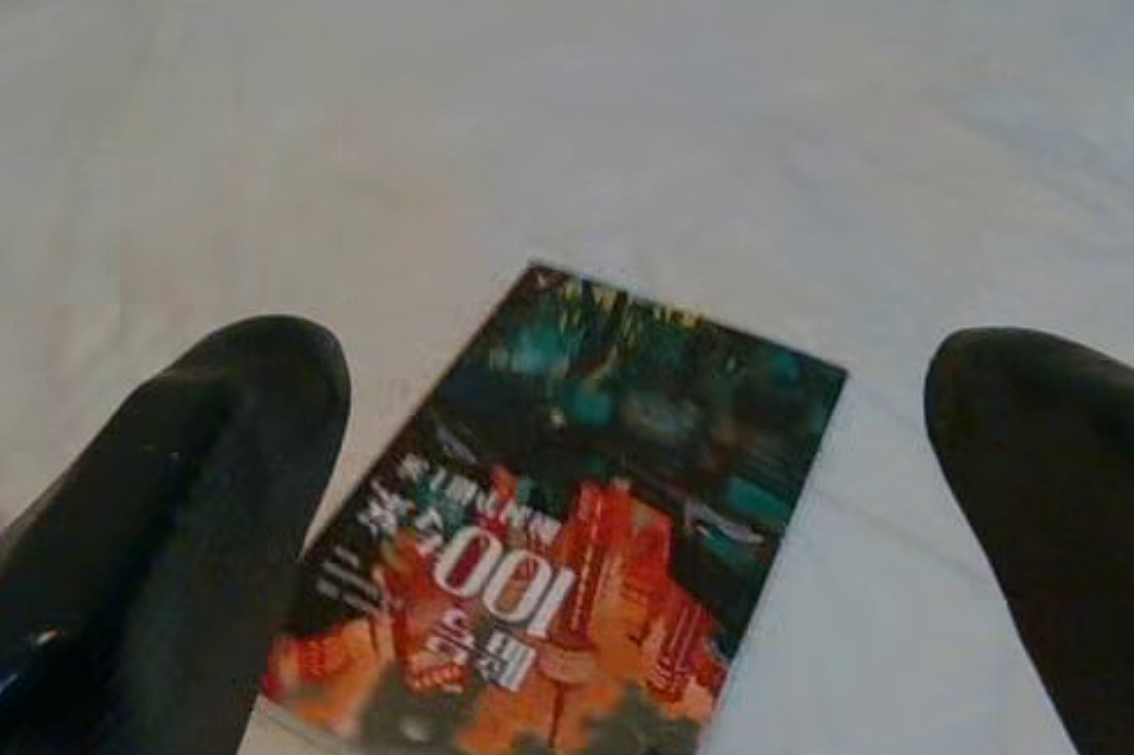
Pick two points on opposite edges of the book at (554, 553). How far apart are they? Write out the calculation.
Physical size ≈ 14.2 cm
Edges: (365, 478), (745, 629)
Apparent size = √((745 - 365)² + (629 - 478)²) = 409 px
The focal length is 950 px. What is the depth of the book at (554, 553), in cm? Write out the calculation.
Distance = focal length · physical size / apparent size = 950 · 14.2 / 409 = 33.0 cm
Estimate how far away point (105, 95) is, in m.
0.580
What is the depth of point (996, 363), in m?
0.094
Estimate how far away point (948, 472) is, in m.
0.104
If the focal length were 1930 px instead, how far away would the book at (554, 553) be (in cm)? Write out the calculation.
Distance = focal length · physical size / apparent size = 1930 · 14.2 / 409 = 67.0 cm
